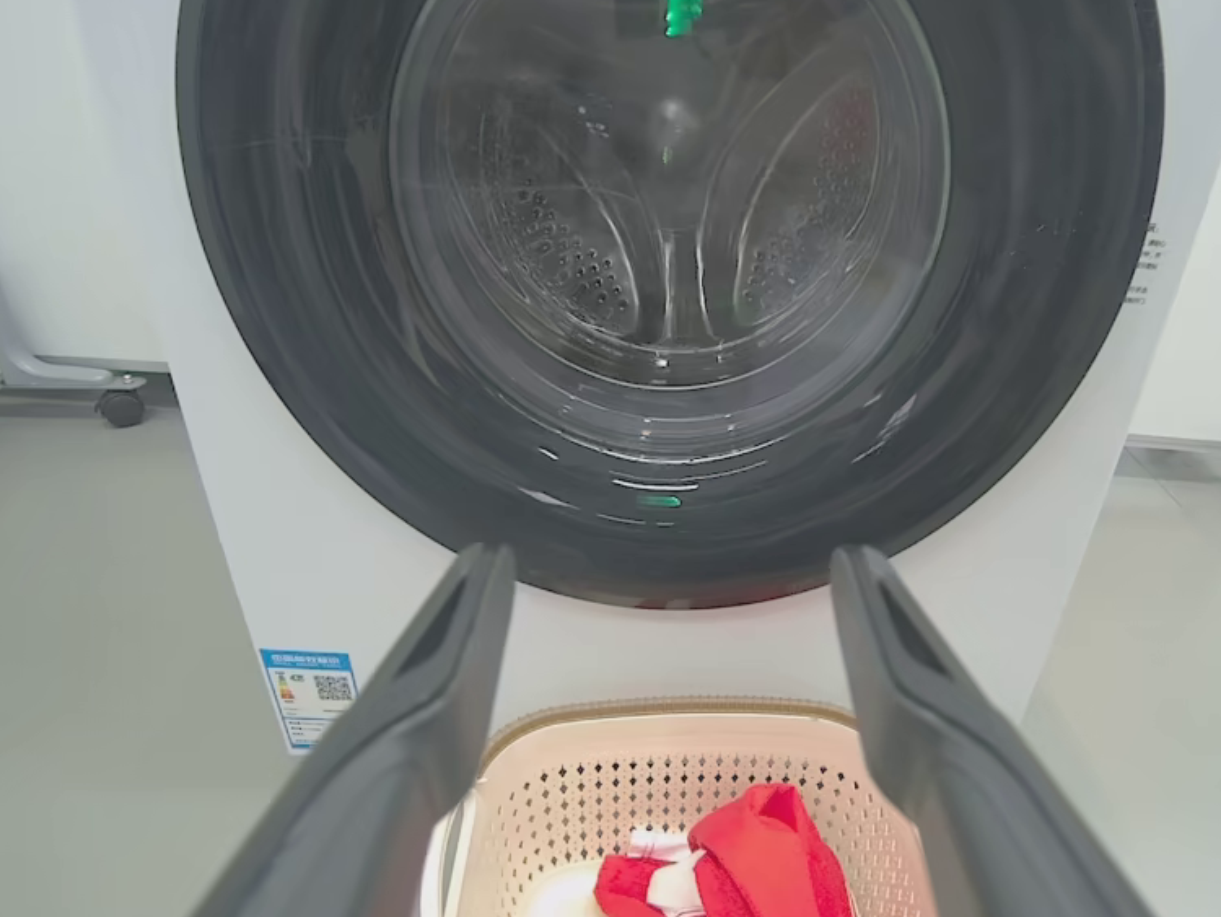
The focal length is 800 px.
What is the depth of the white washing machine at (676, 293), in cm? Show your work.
Actual size ≈ 55.7 cm
Edges: (152, 293), (1171, 293)
Size in the image = 1171 − 152 = 1019 px
Distance = focal length × actual size / size in the image = 800 × 55.7 / 1019 = 43.7 cm
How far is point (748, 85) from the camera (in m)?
0.418
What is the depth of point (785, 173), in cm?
44.0
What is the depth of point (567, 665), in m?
0.557
